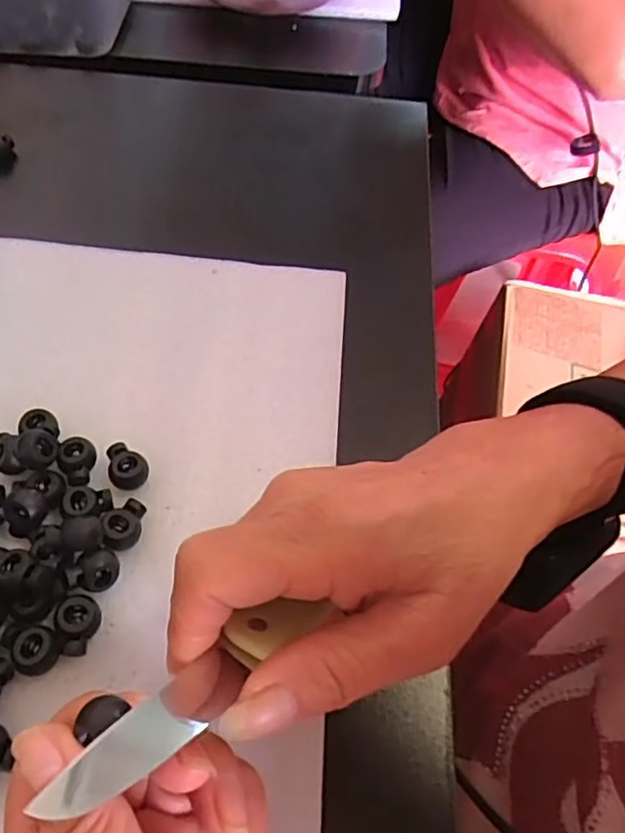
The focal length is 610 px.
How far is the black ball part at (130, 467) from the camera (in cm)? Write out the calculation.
Edges: (122, 443), (122, 491)
Actual size ≈ 2.4 cm
Size in pixels = 491 - 443 = 48 px
Depth = focal length · actual size / size in pixels = 610 · 2.4 / 48 = 30.5 cm
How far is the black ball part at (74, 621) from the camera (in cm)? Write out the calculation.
Edges: (75, 593), (75, 657)
Actual size ≈ 2.7 cm
Size in pixels = 657 - 593 = 64 px
Depth = focal length · actual size / size in pixels = 610 · 2.7 / 64 = 25.7 cm
